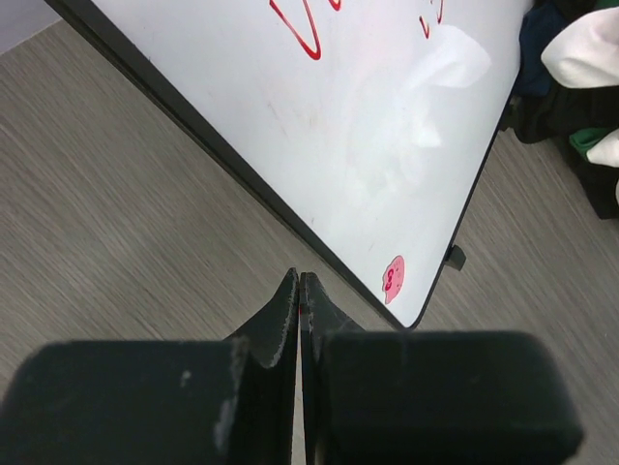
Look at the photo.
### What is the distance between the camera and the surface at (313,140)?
14.1 cm

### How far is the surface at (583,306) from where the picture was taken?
38.6 cm

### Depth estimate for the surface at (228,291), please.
28.9 cm

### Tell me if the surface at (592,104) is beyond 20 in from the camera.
No

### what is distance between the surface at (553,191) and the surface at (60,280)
44.0 cm

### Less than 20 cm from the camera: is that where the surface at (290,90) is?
Yes

